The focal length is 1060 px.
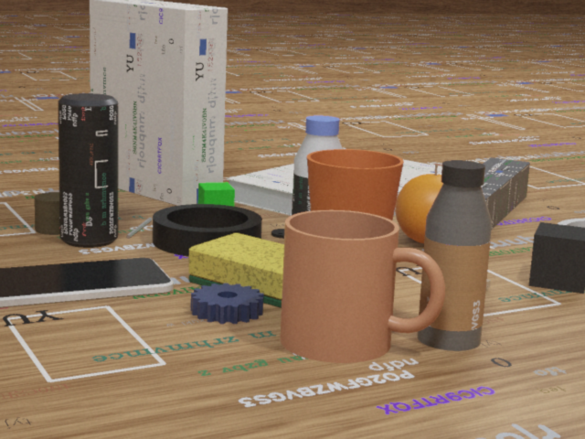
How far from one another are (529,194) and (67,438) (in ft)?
2.556

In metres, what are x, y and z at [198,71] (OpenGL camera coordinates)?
(-0.097, 0.153, -1.098)

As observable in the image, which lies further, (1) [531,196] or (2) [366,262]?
(1) [531,196]

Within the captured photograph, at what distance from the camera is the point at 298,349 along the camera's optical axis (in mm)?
735

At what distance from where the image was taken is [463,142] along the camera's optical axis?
1560mm

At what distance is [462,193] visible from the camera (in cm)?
73.6

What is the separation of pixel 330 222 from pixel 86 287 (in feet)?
0.664

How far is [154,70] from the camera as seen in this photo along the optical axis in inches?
43.80

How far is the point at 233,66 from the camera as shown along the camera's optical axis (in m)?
2.347

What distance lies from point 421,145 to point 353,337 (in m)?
0.829

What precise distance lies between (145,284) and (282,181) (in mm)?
337

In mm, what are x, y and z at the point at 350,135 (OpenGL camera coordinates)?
(86, 124, -1572)

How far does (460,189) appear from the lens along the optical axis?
73.7cm

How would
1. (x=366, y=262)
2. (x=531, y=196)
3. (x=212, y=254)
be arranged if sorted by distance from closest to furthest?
(x=366, y=262) → (x=212, y=254) → (x=531, y=196)

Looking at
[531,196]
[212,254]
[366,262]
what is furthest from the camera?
[531,196]

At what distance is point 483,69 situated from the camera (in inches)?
97.60

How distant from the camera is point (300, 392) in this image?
0.676 meters

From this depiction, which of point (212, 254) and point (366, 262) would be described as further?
point (212, 254)

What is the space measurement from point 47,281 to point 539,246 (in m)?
0.408

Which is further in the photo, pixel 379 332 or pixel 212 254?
pixel 212 254

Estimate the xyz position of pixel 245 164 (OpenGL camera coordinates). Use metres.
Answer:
(-0.060, 0.070, -1.345)

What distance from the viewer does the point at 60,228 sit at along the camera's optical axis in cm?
96.9

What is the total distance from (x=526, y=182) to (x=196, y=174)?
38.2 centimetres
